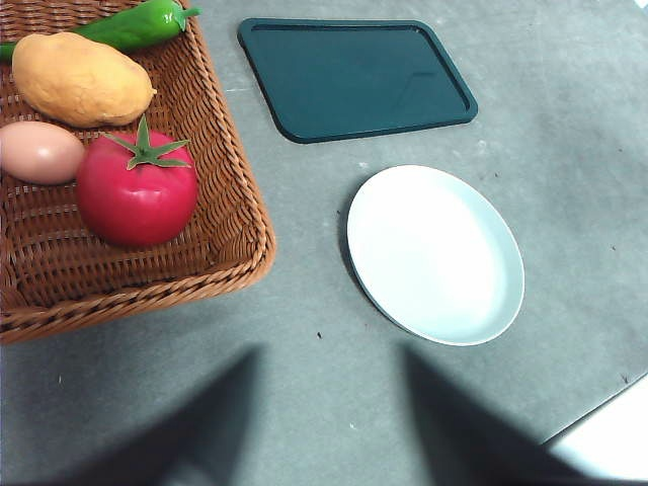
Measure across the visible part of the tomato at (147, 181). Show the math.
Physical span ≈ 7.6 cm
Endpoints: (79, 206), (193, 166)
Apparent span = √((193 - 79)² + (206 - 166)²) = 121 px
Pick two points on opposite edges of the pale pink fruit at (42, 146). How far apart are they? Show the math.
Physical span ≈ 4.2 cm
Endpoints: (42, 123), (42, 184)
Apparent span = 184 - 123 = 61 px
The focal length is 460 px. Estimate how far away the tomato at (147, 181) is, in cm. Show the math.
Depth = focal length × physical span / apparent span = 460 × 7.6 / 121 = 28.9 cm
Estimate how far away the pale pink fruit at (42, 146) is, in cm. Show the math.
Depth = focal length × physical span / apparent span = 460 × 4.2 / 61 = 31.7 cm
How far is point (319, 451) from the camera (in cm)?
33.2
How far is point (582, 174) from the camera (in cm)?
59.5
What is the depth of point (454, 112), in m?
0.556
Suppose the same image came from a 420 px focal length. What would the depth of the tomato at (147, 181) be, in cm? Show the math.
Depth = focal length × physical span / apparent span = 420 × 7.6 / 121 = 26.4 cm
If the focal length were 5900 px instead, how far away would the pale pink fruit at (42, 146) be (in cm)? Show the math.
Depth = focal length × physical span / apparent span = 5900 × 4.2 / 61 = 406.2 cm
